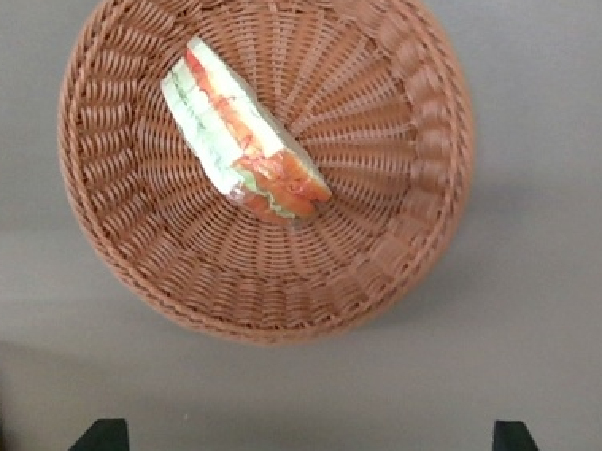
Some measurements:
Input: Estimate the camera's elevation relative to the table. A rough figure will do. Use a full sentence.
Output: The camera is 488 mm above the table.
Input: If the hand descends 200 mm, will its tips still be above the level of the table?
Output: Yes.
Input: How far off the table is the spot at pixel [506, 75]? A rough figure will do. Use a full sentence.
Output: Relative to the table, the height of the spot at pixel [506, 75] is 0 mm.
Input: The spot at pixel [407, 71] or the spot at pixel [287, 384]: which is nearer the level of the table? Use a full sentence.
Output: Of the spot at pixel [407, 71] and the spot at pixel [287, 384], the spot at pixel [287, 384] is lower.
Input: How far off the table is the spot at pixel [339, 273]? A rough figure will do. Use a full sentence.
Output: Relative to the table, the height of the spot at pixel [339, 273] is 19 mm.
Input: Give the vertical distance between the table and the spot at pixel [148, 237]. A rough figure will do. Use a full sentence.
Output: Measured up from the table, the spot at pixel [148, 237] is at 28 mm.
